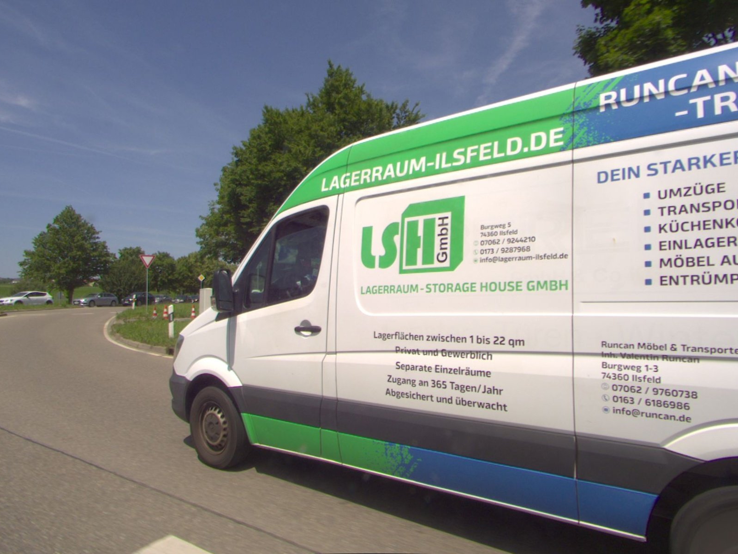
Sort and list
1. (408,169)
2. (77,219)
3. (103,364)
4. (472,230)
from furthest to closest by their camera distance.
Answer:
1. (77,219)
2. (103,364)
3. (408,169)
4. (472,230)

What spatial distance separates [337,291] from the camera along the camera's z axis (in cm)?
340

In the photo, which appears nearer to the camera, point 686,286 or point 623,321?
point 686,286

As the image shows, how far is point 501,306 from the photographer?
98.3 inches

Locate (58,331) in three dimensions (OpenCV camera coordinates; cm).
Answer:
(-1162, 196, 1698)

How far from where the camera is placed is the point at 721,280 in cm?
196

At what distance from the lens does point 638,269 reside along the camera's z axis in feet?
7.03

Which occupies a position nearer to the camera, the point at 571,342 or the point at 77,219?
the point at 571,342

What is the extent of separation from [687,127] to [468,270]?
1217mm

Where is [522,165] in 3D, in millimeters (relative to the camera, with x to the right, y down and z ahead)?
(863, -601, 2548)

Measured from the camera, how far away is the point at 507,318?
2.43 metres

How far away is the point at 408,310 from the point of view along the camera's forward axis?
2821 millimetres

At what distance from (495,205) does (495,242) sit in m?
0.21

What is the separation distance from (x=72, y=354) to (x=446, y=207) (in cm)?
1147

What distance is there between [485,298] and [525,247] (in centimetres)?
35

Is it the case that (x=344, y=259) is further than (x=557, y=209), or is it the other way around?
(x=344, y=259)

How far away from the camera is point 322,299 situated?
10.4 ft

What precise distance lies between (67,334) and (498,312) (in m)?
17.9

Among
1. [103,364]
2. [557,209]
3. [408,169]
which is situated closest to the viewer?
[557,209]

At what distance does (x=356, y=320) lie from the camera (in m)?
3.02

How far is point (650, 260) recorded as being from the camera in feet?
6.91

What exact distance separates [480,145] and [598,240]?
34.4 inches

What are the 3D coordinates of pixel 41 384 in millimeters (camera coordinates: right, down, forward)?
(-5234, 1657, 7227)
